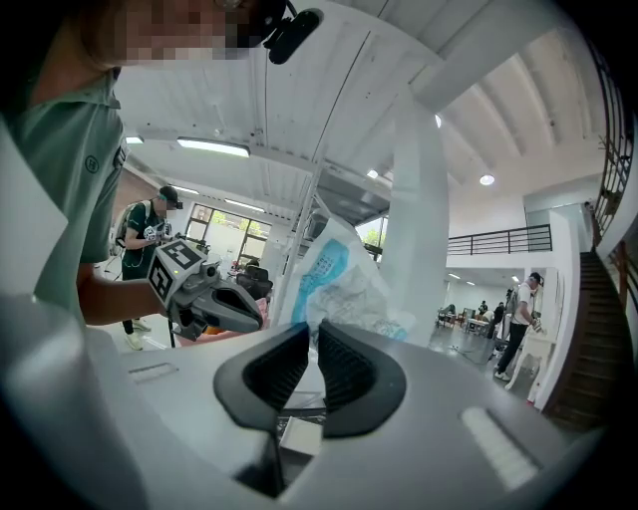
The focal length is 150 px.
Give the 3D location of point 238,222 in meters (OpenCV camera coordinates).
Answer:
(-2.719, -1.034, 4.837)

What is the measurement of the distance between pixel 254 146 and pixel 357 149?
5.191 feet

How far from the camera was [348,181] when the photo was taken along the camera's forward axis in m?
0.85

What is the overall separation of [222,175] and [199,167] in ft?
2.08

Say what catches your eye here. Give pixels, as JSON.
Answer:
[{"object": "packet", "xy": [345, 283]}]

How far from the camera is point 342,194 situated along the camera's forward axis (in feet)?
3.38

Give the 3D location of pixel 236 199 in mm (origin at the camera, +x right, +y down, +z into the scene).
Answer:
(-2556, -1678, 4323)

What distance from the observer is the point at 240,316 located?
0.645ft

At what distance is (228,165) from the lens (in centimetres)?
271.9

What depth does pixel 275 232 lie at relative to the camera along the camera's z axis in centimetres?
529.8

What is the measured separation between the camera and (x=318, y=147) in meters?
1.89

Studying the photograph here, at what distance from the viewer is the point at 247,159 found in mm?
2454

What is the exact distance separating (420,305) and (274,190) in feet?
12.56

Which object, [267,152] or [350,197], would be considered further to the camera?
[267,152]

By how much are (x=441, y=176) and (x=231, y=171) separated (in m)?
3.80

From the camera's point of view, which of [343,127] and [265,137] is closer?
[343,127]

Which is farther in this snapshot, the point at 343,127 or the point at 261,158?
the point at 261,158

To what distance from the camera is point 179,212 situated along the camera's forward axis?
4288 mm
